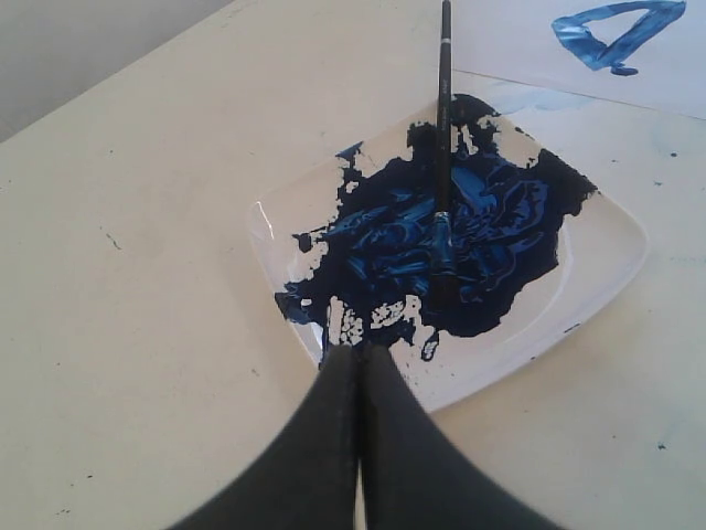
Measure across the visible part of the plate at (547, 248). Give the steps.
Actual span ≈ 24.0 cm
Opposite edges: (297, 334), (582, 175)
Span in the image = √((582 − 297)² + (334 − 175)²) = 326 px
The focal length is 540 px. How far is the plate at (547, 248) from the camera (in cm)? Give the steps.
Distance = focal length × actual span ÷ span in the image = 540 × 24.0 ÷ 326 = 39.8 cm
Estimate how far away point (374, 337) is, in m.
0.375
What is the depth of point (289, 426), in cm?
8.3
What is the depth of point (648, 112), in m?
0.457
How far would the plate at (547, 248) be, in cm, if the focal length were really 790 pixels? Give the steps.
Distance = focal length × actual span ÷ span in the image = 790 × 24.0 ÷ 326 = 58.2 cm
